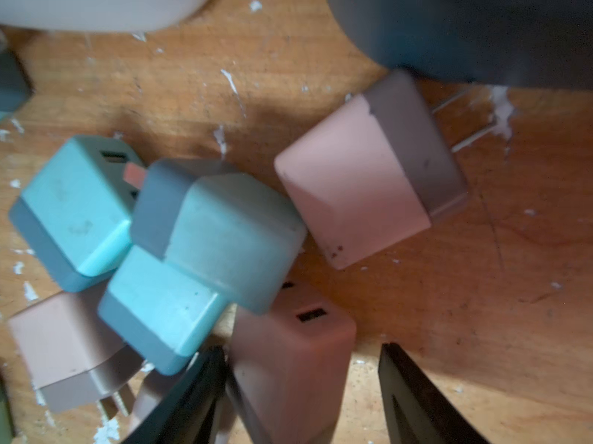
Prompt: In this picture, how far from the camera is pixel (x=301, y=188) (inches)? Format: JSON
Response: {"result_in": 3.0}

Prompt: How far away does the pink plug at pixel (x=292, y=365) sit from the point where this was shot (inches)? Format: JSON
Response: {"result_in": 2.9}

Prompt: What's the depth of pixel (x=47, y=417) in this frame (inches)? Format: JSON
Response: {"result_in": 6.3}

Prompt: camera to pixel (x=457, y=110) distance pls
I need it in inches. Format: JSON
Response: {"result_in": 3.4}

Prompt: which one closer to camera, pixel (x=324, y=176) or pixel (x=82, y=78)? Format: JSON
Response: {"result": "pixel (x=324, y=176)"}

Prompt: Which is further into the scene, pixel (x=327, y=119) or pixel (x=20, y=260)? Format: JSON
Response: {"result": "pixel (x=20, y=260)"}

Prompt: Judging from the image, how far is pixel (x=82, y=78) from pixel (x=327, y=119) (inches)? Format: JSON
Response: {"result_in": 4.6}

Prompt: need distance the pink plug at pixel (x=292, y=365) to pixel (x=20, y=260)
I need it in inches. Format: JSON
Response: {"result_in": 6.5}

